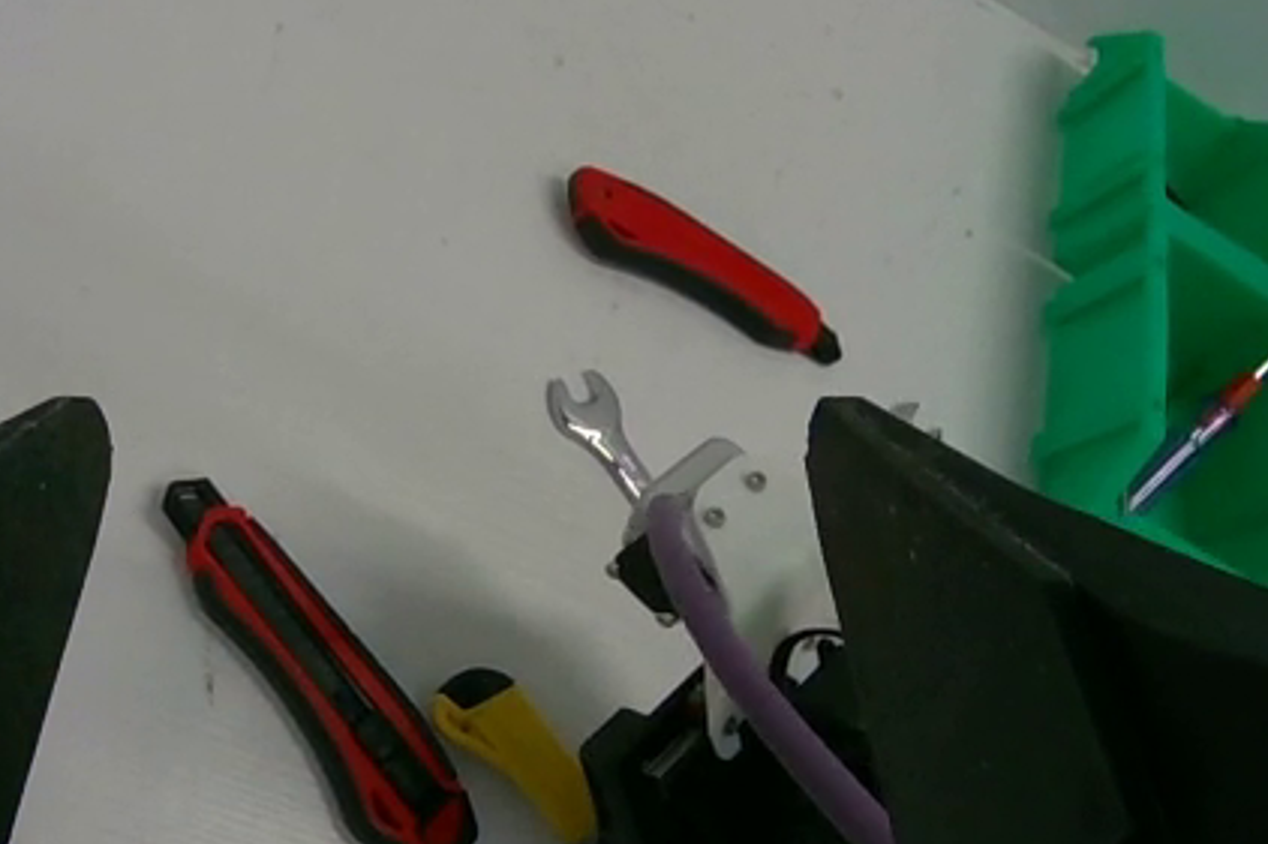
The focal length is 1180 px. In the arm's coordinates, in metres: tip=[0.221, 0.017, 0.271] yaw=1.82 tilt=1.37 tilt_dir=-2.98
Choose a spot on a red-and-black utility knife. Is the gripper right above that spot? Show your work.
Red-and-black utility knife: at (629, 229)
Where the gripper would land: (157, 706)
Error right in the picture ≈ 0.179 m
Error up in the picture ≈ 0.211 m
Picture right, in the arm's axes = (cos(yaw), sin(yaw)) = (cos(1.82), sin(1.82)) = (-0.247, 0.969)
Picture up, in the arm's axes = (-sin(yaw), cos(yaw)) = (-0.969, -0.247)
Move = error right · picture right + error up · picture up = 0.179 · (-0.247, 0.969) + 0.211 · (-0.969, -0.247) = (-0.249, 0.121) m
New position = tip + move = (0.221, 0.017) + (-0.249, 0.121) = (-0.028, 0.138) m
Distance to move = √((-0.249)² + 0.121²) = 0.277 m
Lined up (within 0.02 m)? 0.277 ≥ 0.02, so no
